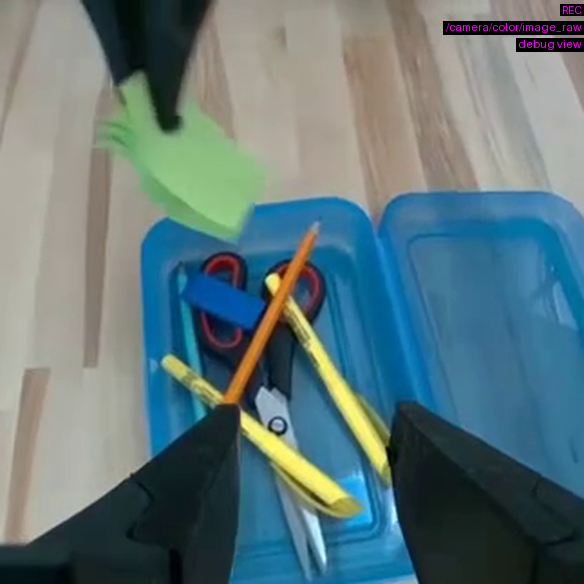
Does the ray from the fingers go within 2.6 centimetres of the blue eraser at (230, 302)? no
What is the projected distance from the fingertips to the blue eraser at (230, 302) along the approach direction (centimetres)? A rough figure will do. about 24 centimetres
